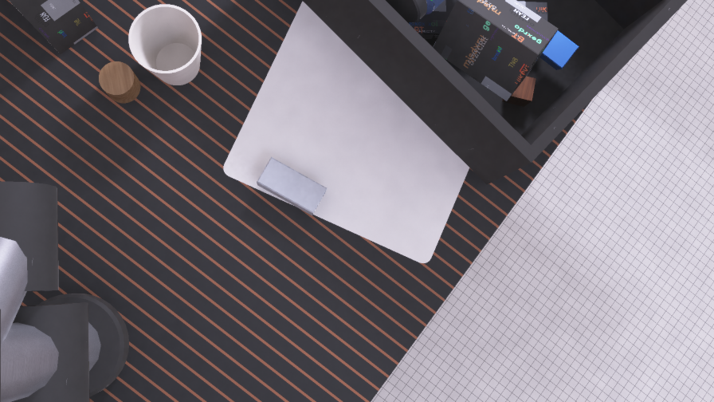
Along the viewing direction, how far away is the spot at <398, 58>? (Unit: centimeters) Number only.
83.2
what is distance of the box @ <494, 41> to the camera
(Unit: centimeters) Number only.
81.7
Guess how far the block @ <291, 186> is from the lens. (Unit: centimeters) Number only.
87.7
